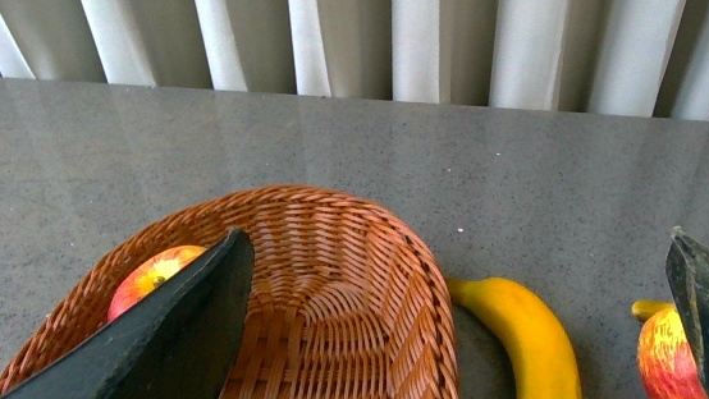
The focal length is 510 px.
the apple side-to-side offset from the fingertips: left by 16.4 cm
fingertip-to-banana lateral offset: right by 7.2 cm
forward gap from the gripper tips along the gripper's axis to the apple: 14.8 cm
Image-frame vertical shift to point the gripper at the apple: down
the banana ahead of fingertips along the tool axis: 13.2 cm
